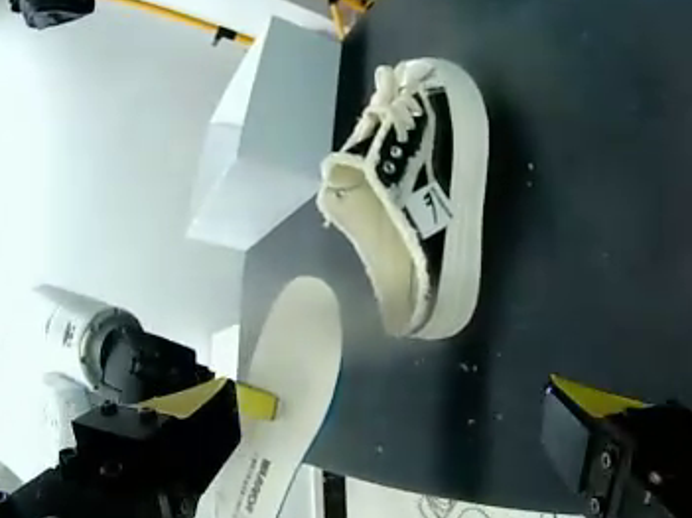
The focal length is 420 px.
is the shoe seen at 405,182 thinner than 300 mm across
Answer yes or no.
Yes.

Estimate how far from the lens the shoe seen at 405,182 is. (Unit: mm)
Close to 305 mm.

